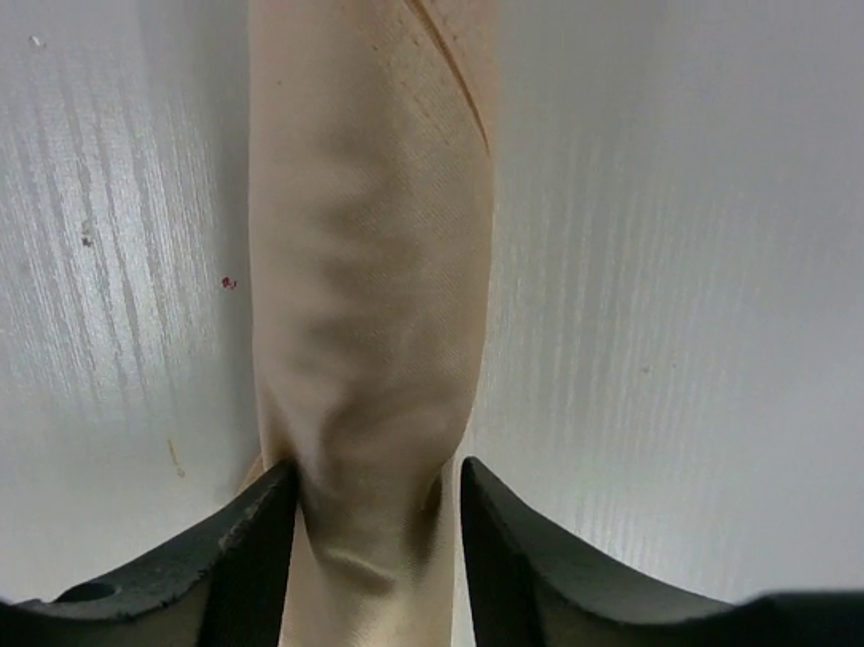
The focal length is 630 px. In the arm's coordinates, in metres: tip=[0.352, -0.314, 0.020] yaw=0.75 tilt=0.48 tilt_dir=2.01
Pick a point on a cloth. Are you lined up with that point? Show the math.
Cloth: pixel (372, 91)
Going straight down, the gripper lands at: (371, 463)
Offset right in the image: about 0.000 m
Offset up in the image: about 0.081 m
Image right, in the arm's axes = (cos(yaw), sin(yaw)) = (cos(0.75), sin(0.75)) = (0.732, 0.682)
Image up, in the arm's axes = (-sin(yaw), cos(yaw)) = (-0.682, 0.732)
Move = offset right * image right + offset up * image up = 0.000 * (0.732, 0.682) + 0.081 * (-0.682, 0.732) = (-0.055, 0.059) m
Target = tip + move = (0.352, -0.314) + (-0.055, 0.059) = (0.297, -0.255) m
Distance to move = sqrt((-0.055)^2 + 0.059^2) = 0.081 m
Lined up (within 0.02 m)? 0.081 >= 0.02, so no
